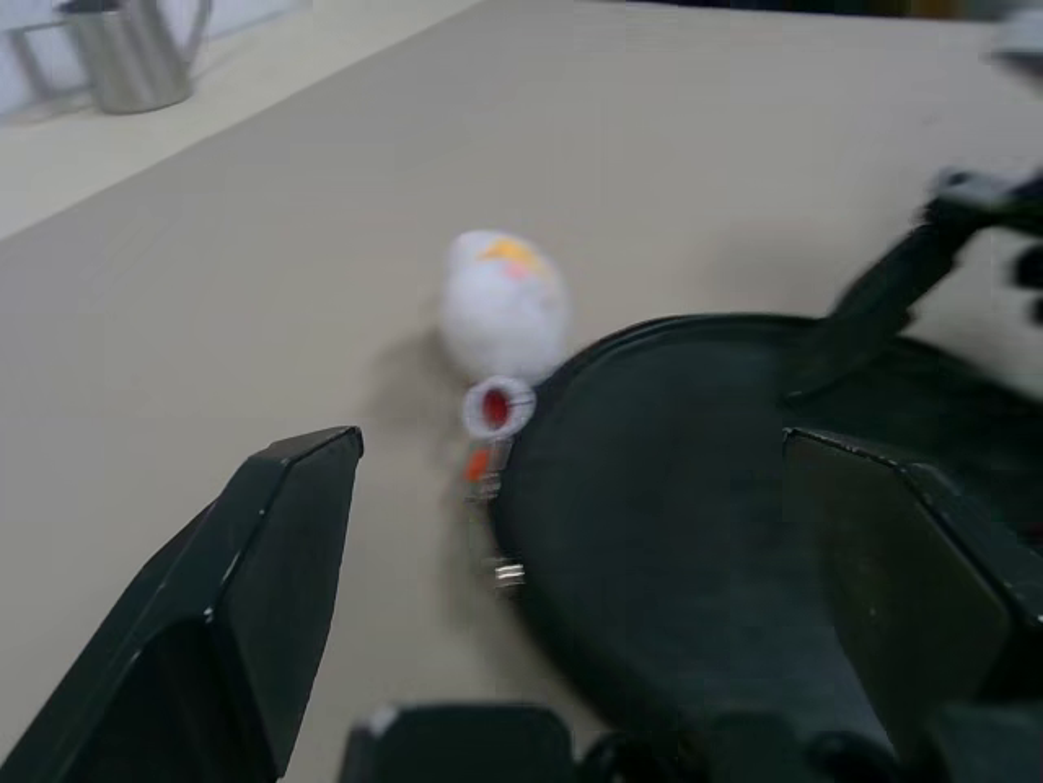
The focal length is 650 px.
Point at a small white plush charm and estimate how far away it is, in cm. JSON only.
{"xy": [506, 297], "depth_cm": 20.9}
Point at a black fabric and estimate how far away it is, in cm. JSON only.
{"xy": [672, 594], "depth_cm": 17.2}
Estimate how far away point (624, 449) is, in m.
0.207
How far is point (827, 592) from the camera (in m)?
0.088
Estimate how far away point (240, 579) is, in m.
0.062
